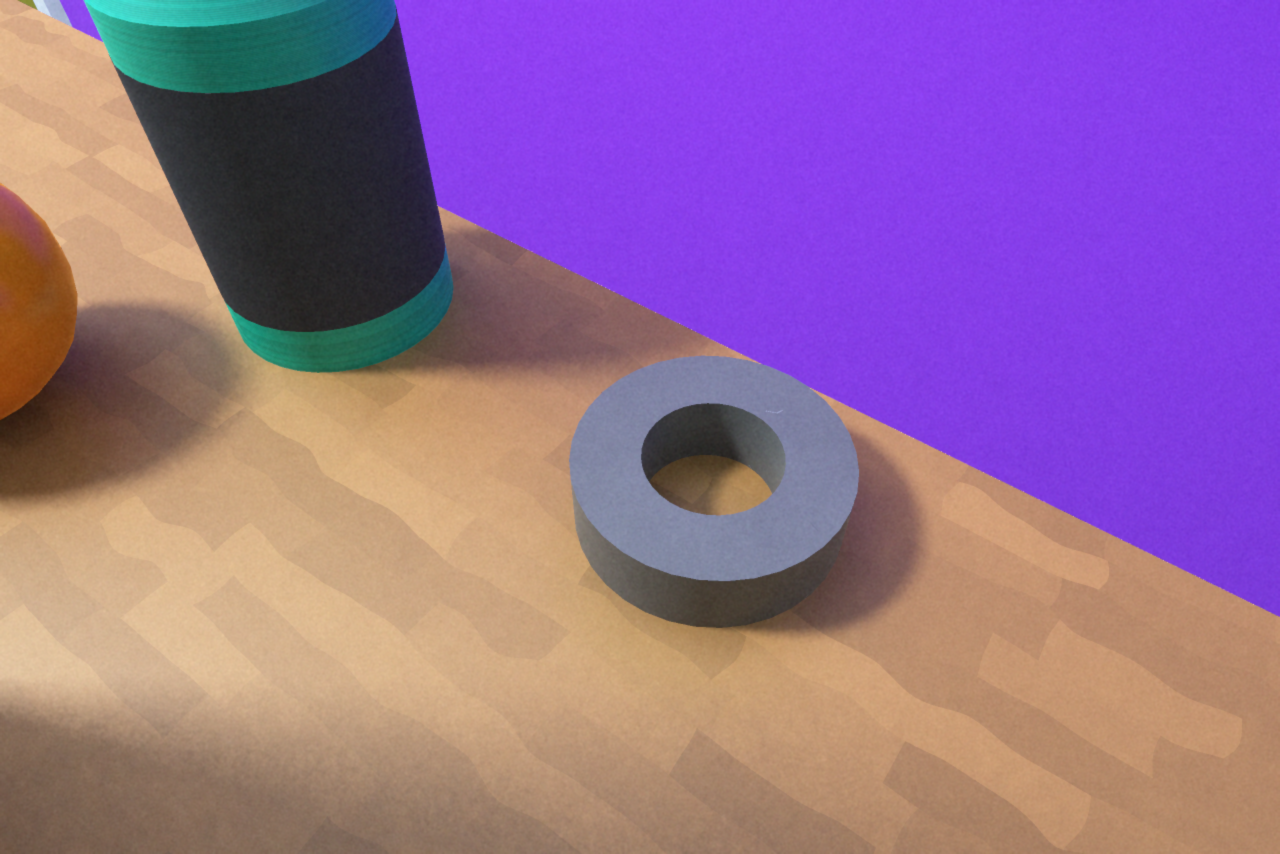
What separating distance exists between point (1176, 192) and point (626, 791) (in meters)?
0.388

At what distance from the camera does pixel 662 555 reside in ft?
0.585

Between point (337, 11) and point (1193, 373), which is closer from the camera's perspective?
point (337, 11)

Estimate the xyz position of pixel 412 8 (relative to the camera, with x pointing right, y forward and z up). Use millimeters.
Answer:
(-166, 645, 306)

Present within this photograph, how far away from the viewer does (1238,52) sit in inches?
14.12

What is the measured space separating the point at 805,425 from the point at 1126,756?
9.1 centimetres

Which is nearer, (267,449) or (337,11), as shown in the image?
(337,11)

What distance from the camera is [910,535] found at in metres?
0.204

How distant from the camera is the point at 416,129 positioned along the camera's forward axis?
219mm

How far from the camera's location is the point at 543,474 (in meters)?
0.216

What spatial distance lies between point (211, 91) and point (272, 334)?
6.9cm

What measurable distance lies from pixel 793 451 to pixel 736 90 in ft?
1.250

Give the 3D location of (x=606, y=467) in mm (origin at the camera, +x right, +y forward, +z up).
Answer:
(-7, 193, -9)

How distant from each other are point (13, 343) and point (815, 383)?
1.660 feet

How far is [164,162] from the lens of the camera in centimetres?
20.1

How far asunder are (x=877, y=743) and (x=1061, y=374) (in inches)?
15.51

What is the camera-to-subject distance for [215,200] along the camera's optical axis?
0.656ft

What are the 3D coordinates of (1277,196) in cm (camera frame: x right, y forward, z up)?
(27.6, 38.2, 10.0)

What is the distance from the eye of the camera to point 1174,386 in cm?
46.5

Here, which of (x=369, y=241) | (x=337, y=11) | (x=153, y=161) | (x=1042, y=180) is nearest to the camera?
(x=337, y=11)

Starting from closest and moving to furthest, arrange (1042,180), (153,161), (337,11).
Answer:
(337,11) → (153,161) → (1042,180)

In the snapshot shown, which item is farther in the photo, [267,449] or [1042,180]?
[1042,180]

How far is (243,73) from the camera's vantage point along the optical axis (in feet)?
0.580
